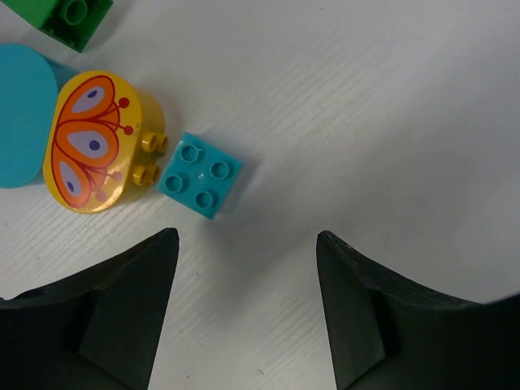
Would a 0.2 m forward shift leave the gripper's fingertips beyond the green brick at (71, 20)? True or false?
True
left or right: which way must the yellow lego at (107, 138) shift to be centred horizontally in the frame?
Right
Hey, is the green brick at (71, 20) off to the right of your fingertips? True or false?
False
